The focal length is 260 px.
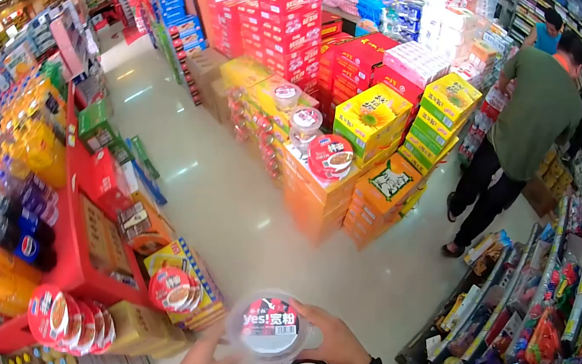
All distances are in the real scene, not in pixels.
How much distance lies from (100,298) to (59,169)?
0.570 metres

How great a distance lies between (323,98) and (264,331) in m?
1.638

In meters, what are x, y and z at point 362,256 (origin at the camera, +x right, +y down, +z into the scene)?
(0.570, 0.573, 1.937)

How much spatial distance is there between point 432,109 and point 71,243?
5.273 ft

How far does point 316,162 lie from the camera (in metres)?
1.123

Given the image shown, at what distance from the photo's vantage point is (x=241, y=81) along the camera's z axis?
58.24 inches

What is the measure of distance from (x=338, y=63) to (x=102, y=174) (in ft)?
4.803

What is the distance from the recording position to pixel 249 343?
37.9cm

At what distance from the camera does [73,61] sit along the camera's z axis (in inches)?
67.42

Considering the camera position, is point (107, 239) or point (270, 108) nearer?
point (107, 239)

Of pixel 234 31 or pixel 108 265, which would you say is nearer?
pixel 108 265

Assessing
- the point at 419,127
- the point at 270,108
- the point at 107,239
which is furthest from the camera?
the point at 270,108

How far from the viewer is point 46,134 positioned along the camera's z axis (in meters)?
0.719

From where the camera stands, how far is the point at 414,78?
1.105 meters

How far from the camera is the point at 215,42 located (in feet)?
7.034

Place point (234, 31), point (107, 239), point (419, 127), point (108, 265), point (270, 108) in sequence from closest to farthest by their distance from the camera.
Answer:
1. point (108, 265)
2. point (107, 239)
3. point (419, 127)
4. point (270, 108)
5. point (234, 31)

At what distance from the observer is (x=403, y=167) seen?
54.28 inches

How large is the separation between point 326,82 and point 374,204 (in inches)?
33.95

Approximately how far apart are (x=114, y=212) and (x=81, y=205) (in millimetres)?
280

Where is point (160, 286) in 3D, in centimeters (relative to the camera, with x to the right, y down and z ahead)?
(-52.8, 44.6, 93.1)

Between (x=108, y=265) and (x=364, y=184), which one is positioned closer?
(x=108, y=265)

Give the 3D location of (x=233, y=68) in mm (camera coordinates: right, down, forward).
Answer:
(-341, -712, 1513)

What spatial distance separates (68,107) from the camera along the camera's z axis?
1.096 meters
